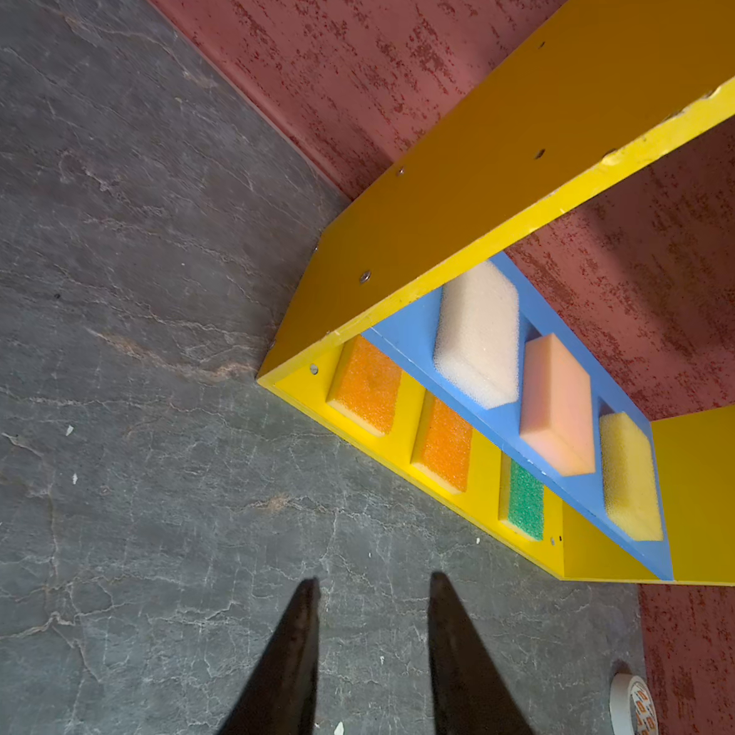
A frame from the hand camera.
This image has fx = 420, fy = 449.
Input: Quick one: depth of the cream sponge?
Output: 31.1 cm
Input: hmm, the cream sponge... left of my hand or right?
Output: Right
